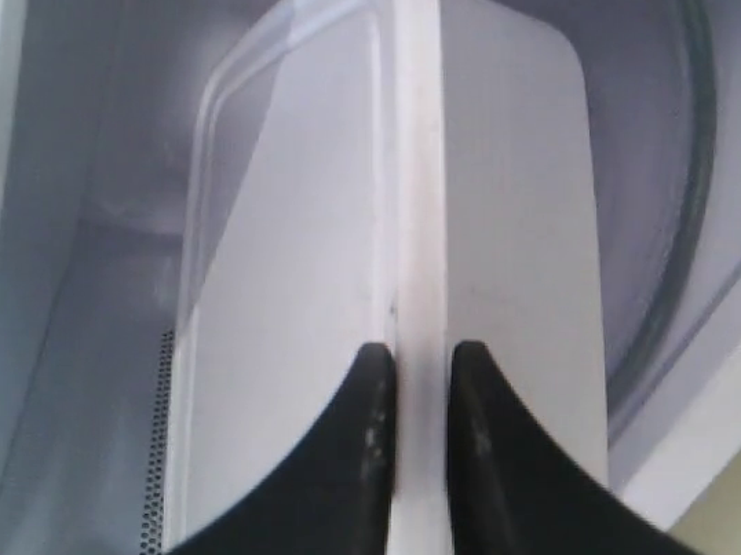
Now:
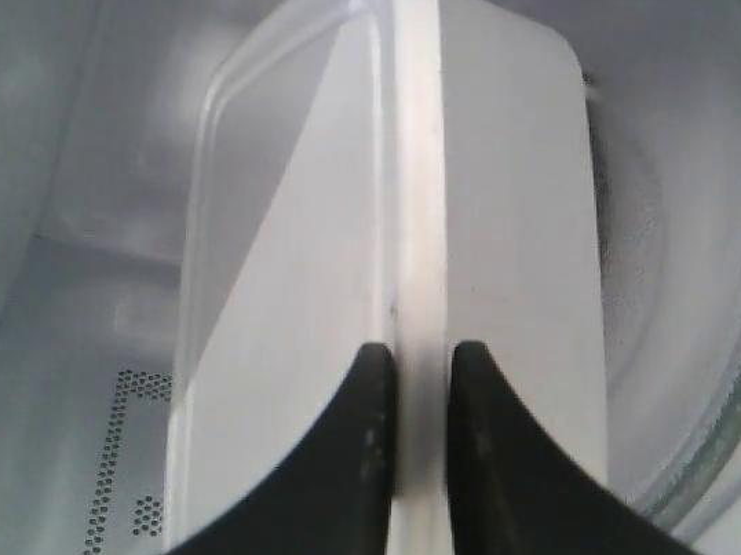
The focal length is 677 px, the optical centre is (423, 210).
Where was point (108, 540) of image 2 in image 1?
[164, 476]
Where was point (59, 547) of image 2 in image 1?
[123, 484]
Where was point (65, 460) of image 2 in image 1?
[121, 413]
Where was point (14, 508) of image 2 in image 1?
[81, 454]
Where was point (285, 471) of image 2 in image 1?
on the gripper
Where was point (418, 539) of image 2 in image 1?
moved
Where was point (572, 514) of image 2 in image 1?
on the gripper
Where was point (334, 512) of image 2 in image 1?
on the gripper
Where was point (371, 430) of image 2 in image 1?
on the gripper
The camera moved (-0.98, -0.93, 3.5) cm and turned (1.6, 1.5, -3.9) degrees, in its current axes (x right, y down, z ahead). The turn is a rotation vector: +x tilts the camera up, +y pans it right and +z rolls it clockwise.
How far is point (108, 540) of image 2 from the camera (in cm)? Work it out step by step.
In image 1: (164, 476)
Lens distortion: small
With the camera's turn undone = (164, 476) rotated by (-1.6, -1.5, 3.9) degrees = (122, 482)
Parallax in y = 482 − 540 = -58 px
Pixels from centre = 482 − 210 = 272 px
Depth = (focal length × move down − pixels from centre × move ahead) / parallax = (677 × (-0.93) − 272 × 3.5) / (-58) = (-629.61 − 952) / (-58) = -1581.61 / (-58) = 27.3 cm
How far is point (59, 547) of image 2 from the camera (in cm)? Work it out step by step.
In image 1: (123, 484)
Lens distortion: small
With the camera's turn undone = (123, 484) rotated by (-1.6, -1.5, 3.9) degrees = (79, 488)
Parallax in y = 488 − 547 = -59 px
Pixels from centre = 488 − 210 = 278 px
Depth = (focal length × move down − pixels from centre × move ahead) / parallax = (677 × (-0.93) − 278 × 3.5) / (-59) = (-629.61 − 973) / (-59) = -1602.61 / (-59) = 27.2 cm
